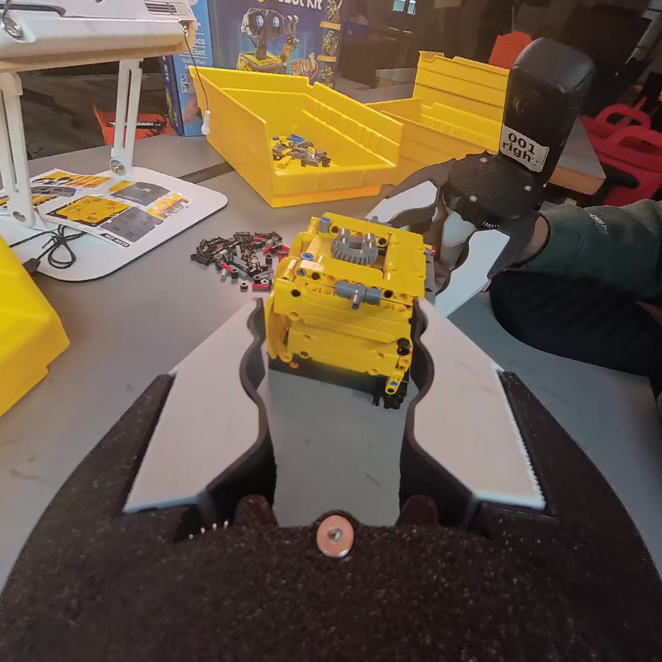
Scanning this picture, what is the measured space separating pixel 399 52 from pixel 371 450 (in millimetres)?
3340

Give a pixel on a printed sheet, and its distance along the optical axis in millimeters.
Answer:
[127, 207], 365 millimeters

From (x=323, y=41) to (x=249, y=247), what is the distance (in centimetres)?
51.4

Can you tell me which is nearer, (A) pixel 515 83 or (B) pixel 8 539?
(B) pixel 8 539

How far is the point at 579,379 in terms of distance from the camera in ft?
0.941

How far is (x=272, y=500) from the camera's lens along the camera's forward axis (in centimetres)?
17.1

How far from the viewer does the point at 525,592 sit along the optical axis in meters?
0.045

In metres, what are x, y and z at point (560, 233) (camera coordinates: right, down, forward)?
(0.237, -0.100, 0.319)

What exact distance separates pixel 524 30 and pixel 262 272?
5.704m

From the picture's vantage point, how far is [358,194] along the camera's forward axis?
49.5 cm

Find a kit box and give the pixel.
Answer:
(268,33)

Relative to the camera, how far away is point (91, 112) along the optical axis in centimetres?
250.0

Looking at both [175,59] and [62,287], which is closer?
[62,287]

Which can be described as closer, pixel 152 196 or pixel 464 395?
pixel 464 395

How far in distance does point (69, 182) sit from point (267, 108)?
1.174 feet

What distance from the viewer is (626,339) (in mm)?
304

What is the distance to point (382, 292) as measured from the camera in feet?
0.555

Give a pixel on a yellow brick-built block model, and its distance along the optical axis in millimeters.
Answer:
[346, 281], 168 millimeters

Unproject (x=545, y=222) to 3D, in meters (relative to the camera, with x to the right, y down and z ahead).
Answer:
(0.221, -0.111, 0.320)

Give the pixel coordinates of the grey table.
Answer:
(135,356)

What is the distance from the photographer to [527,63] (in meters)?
0.183
